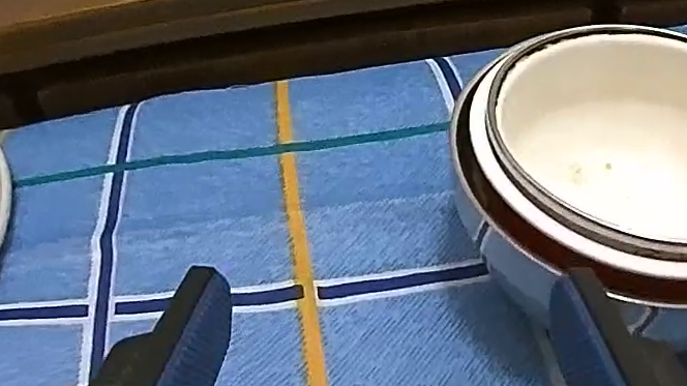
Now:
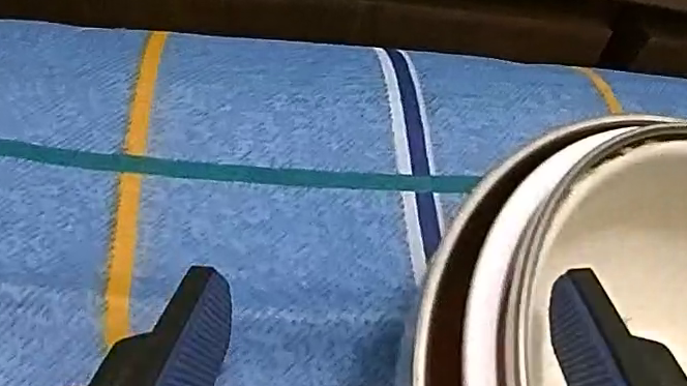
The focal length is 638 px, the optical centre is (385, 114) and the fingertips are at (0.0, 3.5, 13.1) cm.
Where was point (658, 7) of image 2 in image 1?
out of view
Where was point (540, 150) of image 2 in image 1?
[495, 65]
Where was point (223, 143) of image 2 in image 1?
[339, 125]
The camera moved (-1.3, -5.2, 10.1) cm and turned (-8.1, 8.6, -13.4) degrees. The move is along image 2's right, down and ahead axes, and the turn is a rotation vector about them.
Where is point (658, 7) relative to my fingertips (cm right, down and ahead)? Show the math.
Match in image 1: out of view, so can't triangulate
Depth by eye ≈ 25.8 cm
Right of the camera ≈ 11.9 cm
Down from the camera ≈ -4.7 cm
From the fingertips = (right, down, depth) - fingertips = (11.9, -4.7, 25.8) - (0.0, 3.5, 13.1) = (11.9, -8.2, 12.7) cm
Between the fingers? no
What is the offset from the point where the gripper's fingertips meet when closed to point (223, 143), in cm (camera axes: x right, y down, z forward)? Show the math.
Match in image 1: (339, 125)
Lens distortion: small
With the camera's turn undone = (339, 125) rotated by (8.1, -8.6, 13.4) degrees = (250, 11)
Disparity in y = 11 - 143 = -132 px
Pixels from centre = 11 - 114 = -103 px
Depth = (focal length · move down - pixels from centre · move ahead) / disparity = (638 · (-5.2) - (-103) · 10.1) / (-132) = (-3317.6 - (-1040.3)) / (-132) = -2277.3 / (-132) = 17.3 cm
Right of the camera = (x - centre x) · depth / focal length = (223 - 385) · 17.3 / 638 = -4.4 cm
Down from the camera = (y - centre y) · depth / focal length = (143 - 114) · 17.3 / 638 = 0.8 cm
From the fingertips = (right, down, depth) - fingertips = (-4.4, 0.8, 17.3) - (0.0, 3.5, 13.1) = (-4.4, -2.7, 4.2) cm
Between the fingers? no
